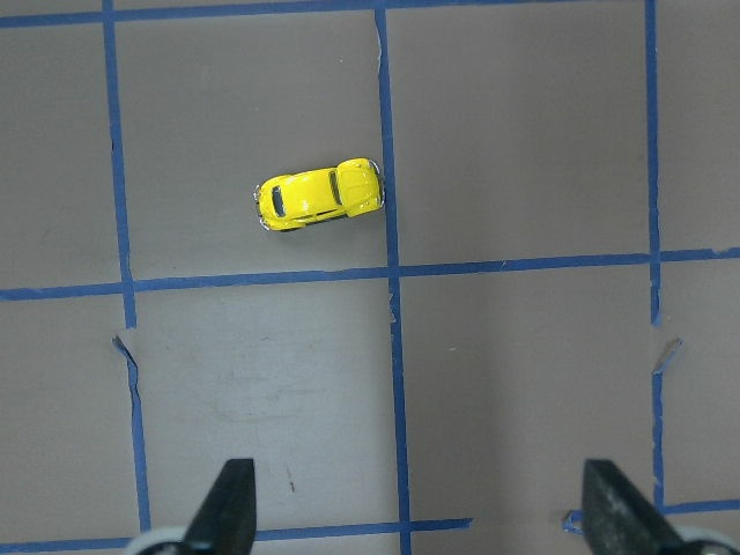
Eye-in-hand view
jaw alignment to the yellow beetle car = left: 7.8 cm, up: 9.2 cm
